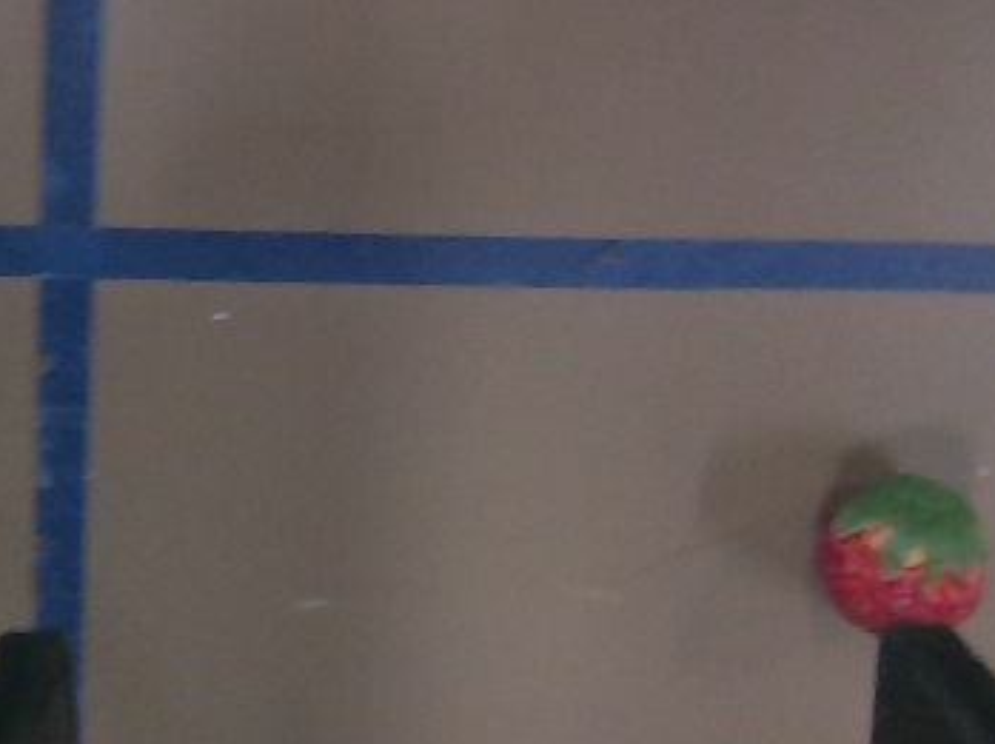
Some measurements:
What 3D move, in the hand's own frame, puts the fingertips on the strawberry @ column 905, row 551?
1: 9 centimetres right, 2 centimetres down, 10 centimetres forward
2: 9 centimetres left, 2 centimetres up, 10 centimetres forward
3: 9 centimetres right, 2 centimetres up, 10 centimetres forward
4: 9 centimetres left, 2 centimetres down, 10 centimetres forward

1: 9 centimetres right, 2 centimetres down, 10 centimetres forward

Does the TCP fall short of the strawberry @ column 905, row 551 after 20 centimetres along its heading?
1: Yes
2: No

2: No

